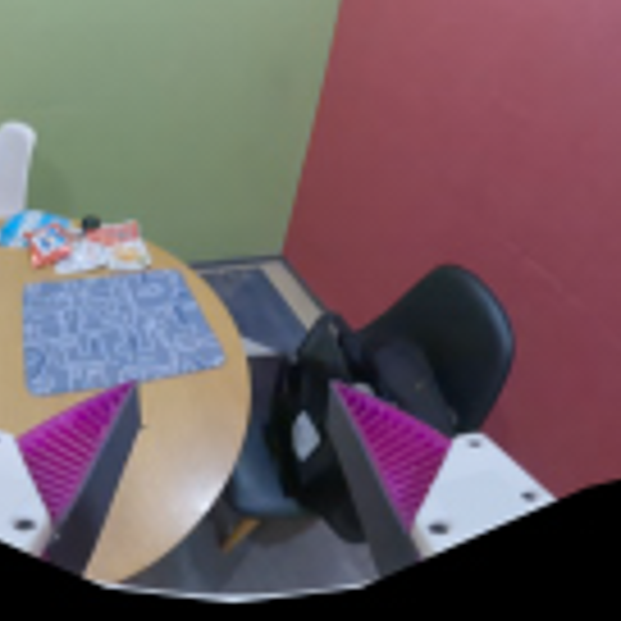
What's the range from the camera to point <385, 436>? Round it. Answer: 13cm
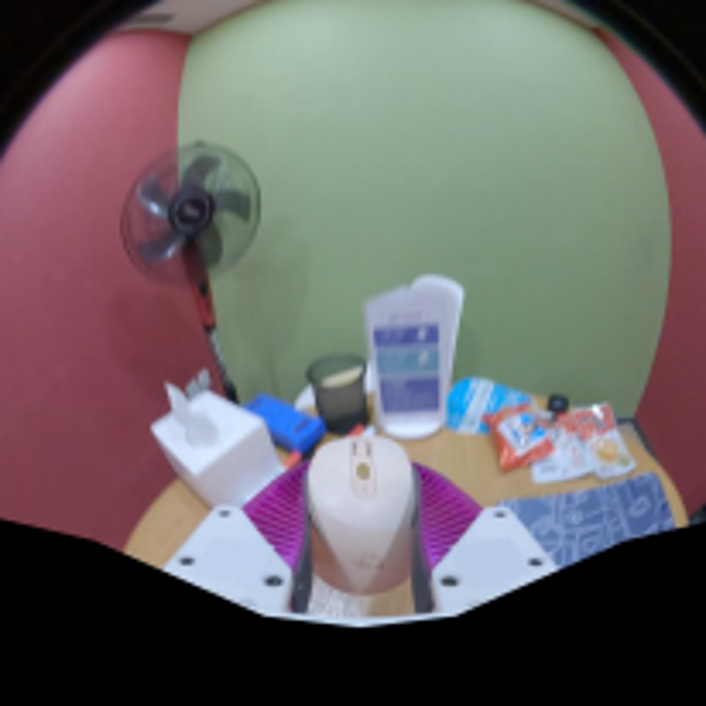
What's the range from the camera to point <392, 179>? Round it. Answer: 97cm
